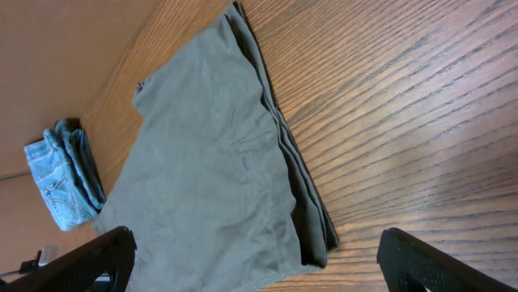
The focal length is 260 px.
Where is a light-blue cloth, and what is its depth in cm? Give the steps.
Position in the image: (60, 161)
Opposite edges: (48, 129), (85, 221)
Apparent size = √((85 − 48)² + (221 − 129)²) = 99 px
Actual size ≈ 22.4 cm
Distance from the camera = focal length × actual size / apparent size = 260 × 22.4 / 99 = 58.8 cm
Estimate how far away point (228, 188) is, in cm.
33.2
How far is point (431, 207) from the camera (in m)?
0.20
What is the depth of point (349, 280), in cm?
24.8
